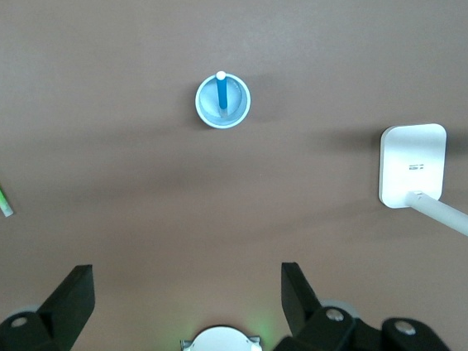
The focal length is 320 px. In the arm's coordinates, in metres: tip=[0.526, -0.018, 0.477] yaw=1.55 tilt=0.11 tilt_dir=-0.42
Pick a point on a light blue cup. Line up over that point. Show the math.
Light blue cup: pixel (217, 122)
Going straight down, the gripper lands at: (211, 130)
Gap right in the picture ≈ 0.011 m
Gap up in the picture ≈ 0.024 m
Picture right, in the arm's axes = (cos(yaw), sin(yaw)) = (cos(1.55), sin(1.55)) = (0.021, 1.000)
Picture up, in the arm's axes = (-sin(yaw), cos(yaw)) = (-1.000, 0.021)
Move = gap right · picture right + gap up · picture up = 0.011 · (0.021, 1.000) + 0.024 · (-1.000, 0.021) = (-0.024, 0.012) m
Goal = tip + move = (0.526, -0.018) + (-0.024, 0.012) = (0.502, -0.006) m
Length of the move = √((-0.024)² + 0.012²) = 0.027 m
Lined up before moving (within 0.02 m)? 0.027 ≥ 0.02, so no
